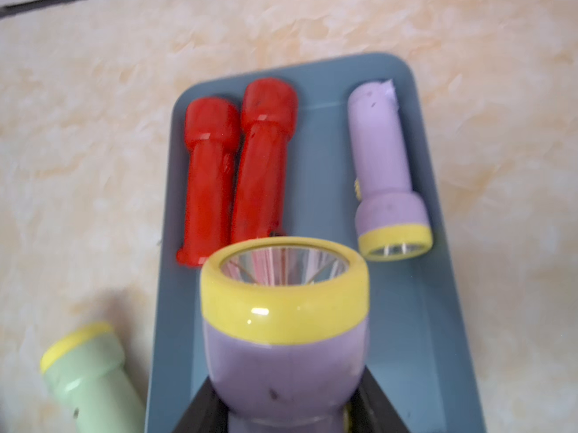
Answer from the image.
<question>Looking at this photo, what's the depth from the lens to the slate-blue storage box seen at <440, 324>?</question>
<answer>Maybe 19.2 cm.</answer>
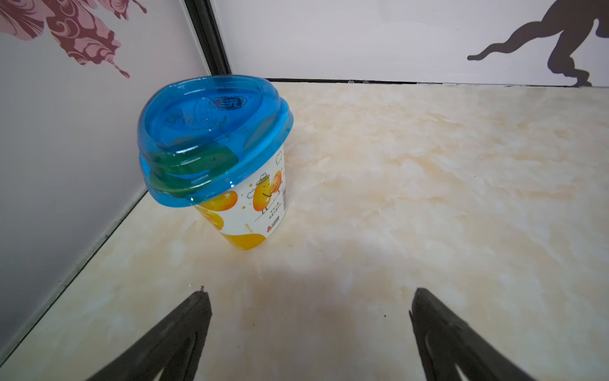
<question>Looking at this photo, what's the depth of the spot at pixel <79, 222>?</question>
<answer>Maybe 23.7 cm.</answer>
